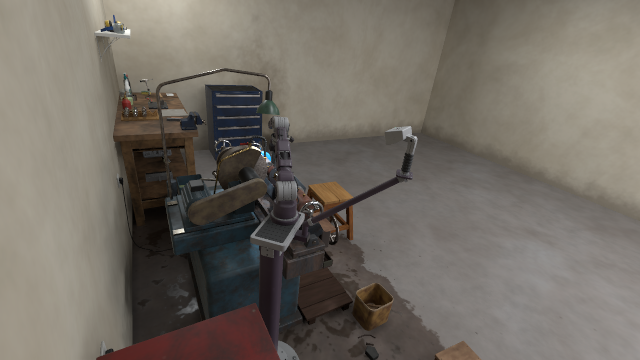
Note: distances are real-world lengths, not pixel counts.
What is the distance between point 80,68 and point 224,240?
1131mm

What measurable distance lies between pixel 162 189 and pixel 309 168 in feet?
6.552

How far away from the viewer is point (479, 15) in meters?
5.263

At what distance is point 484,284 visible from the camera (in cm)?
248.1

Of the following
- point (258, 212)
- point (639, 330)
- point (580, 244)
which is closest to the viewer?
point (258, 212)

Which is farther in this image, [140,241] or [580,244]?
[580,244]

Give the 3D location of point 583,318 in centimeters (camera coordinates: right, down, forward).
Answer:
(202.1, 106.2, 225.6)

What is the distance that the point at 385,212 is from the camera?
3.378 meters

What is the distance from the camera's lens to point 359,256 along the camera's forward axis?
2.639 meters

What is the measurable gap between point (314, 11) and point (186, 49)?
6.380 feet

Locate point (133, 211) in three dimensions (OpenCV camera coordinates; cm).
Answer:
(-183.8, 31.0, 289.8)

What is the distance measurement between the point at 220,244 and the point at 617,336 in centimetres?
287.5

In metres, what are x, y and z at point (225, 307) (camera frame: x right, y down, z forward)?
(-0.518, 0.700, 1.614)

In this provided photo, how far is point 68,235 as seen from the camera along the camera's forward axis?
889mm

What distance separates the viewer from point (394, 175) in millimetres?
4368

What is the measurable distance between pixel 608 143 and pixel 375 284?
13.788 feet

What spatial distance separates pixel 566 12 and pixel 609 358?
451.8cm

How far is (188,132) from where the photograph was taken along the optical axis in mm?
2531

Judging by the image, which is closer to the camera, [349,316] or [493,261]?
[349,316]

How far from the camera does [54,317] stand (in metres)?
0.698

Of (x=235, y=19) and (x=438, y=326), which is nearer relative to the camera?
(x=438, y=326)

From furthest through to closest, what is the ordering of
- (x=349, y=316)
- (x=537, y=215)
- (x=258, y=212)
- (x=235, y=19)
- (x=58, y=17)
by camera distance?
(x=235, y=19)
(x=537, y=215)
(x=349, y=316)
(x=258, y=212)
(x=58, y=17)

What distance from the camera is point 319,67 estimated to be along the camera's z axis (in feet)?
15.895
